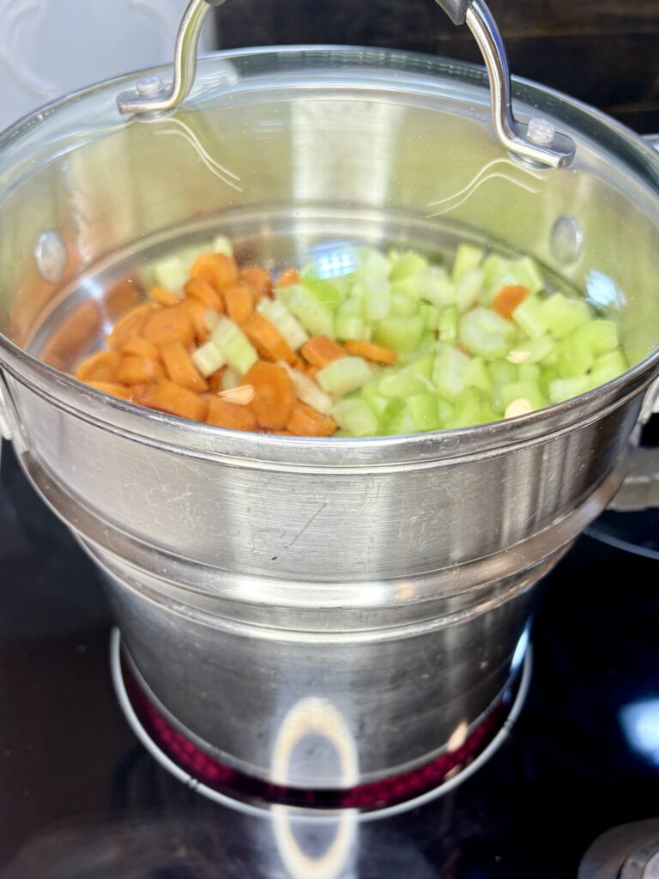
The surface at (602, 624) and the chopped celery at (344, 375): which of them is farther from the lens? surface at (602, 624)
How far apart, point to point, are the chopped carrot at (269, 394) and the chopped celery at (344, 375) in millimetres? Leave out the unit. 34
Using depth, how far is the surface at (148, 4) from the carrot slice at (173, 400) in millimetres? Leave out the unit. 281
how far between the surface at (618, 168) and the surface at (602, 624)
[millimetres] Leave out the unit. 205
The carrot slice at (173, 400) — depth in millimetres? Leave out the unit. 465
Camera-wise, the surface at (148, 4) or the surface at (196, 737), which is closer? surface at (196, 737)
